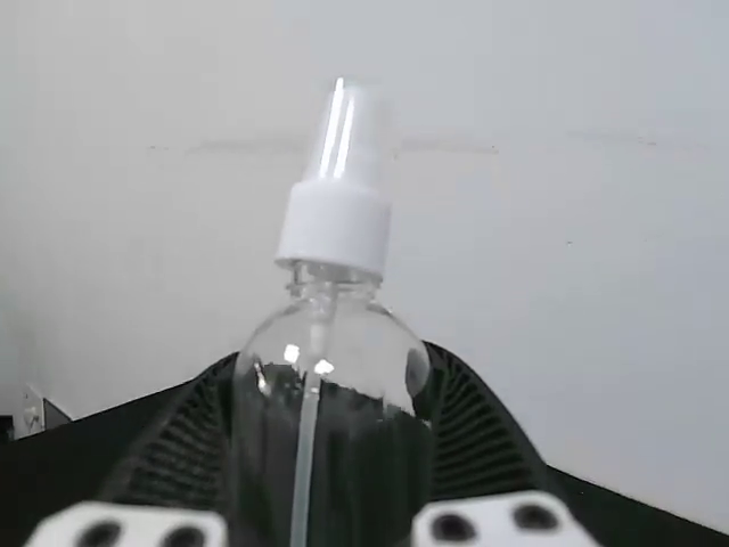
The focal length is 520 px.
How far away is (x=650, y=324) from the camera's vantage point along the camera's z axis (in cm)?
33.0

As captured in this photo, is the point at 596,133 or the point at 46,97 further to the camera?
the point at 46,97

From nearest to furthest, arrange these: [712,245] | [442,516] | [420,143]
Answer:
1. [442,516]
2. [712,245]
3. [420,143]

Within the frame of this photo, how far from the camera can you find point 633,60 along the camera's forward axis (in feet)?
1.036

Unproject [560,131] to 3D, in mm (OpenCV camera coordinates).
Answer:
(136, -91, 347)

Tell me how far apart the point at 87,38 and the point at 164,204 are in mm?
236

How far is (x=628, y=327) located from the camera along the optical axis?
339 mm

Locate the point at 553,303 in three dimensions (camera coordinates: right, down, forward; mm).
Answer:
(138, 25, 367)

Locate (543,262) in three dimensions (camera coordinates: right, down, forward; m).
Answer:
(0.132, -0.004, 0.367)

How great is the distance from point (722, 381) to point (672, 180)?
0.406 ft

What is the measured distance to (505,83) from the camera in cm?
36.1

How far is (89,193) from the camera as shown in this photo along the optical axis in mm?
714

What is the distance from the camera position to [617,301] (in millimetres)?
341

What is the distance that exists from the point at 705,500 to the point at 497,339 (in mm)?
161

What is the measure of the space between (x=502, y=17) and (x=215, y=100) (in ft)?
0.971

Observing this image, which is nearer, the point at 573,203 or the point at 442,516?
the point at 442,516

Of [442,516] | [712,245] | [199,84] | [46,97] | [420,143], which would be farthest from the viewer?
[46,97]

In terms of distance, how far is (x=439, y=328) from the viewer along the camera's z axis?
0.427 m

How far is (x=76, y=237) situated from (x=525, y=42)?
679 mm

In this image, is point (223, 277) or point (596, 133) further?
point (223, 277)

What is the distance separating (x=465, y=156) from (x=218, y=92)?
0.889 ft

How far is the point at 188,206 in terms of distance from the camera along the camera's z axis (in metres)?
0.588

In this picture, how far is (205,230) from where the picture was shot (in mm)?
579
